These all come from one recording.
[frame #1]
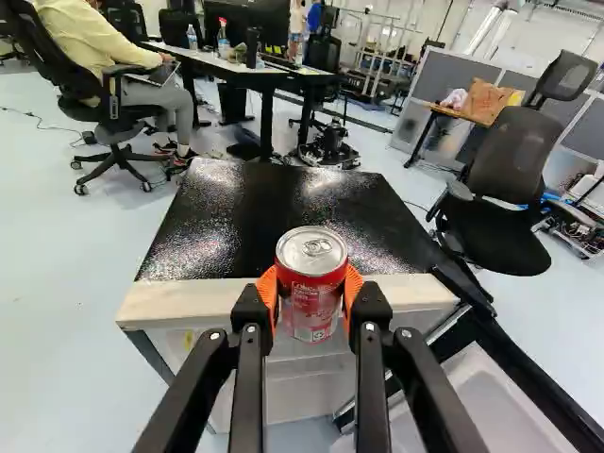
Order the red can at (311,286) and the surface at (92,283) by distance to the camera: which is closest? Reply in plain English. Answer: That would be the red can at (311,286).
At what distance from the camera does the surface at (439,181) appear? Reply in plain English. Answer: I'd say 2.78 m.
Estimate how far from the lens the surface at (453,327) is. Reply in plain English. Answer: Its depth is about 0.34 m.
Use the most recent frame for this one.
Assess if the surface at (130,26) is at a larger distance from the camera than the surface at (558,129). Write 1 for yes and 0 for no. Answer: 1
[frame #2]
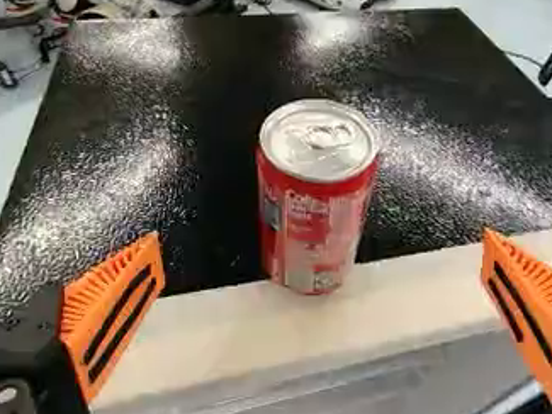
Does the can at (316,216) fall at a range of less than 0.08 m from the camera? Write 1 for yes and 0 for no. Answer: 0
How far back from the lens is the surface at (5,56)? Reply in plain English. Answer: Estimated at 1.76 m.
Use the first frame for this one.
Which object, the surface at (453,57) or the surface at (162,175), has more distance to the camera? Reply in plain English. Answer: The surface at (453,57) lies farther out.
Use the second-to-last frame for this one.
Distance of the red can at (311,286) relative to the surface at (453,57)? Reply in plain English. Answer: Just about 3.44 m.
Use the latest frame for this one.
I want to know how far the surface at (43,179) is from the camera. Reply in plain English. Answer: Estimated at 0.30 m.
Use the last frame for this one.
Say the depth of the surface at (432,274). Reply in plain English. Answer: Around 0.25 m.
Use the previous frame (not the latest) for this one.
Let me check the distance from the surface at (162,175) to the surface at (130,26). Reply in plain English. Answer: approx 1.62 m
